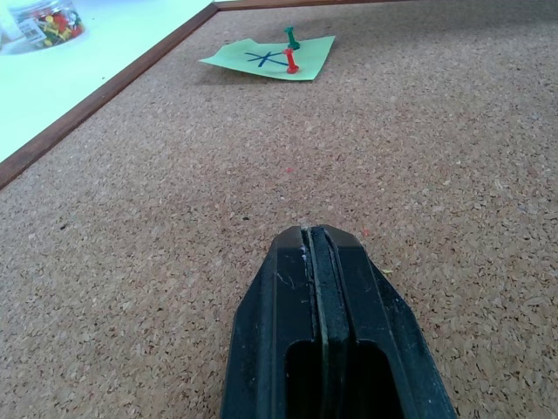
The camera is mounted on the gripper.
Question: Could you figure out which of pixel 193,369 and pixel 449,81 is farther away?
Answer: pixel 449,81

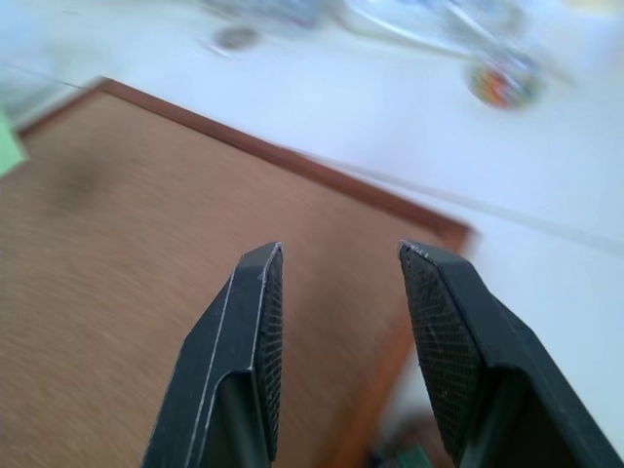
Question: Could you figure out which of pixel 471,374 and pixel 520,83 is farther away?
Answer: pixel 520,83

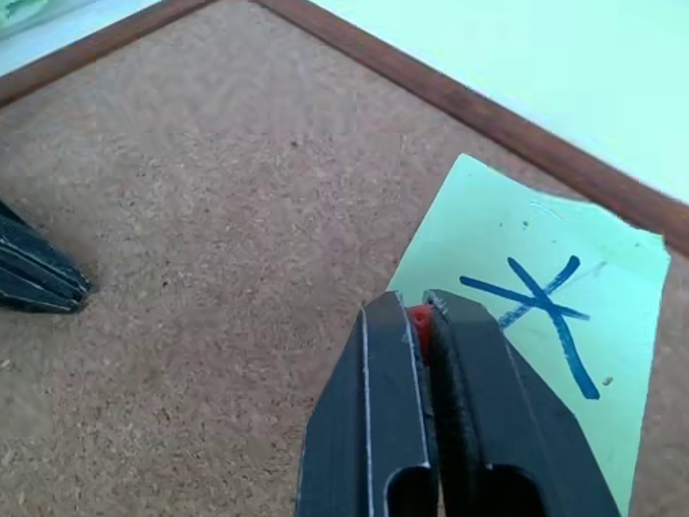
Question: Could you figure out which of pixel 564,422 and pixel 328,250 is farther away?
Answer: pixel 328,250

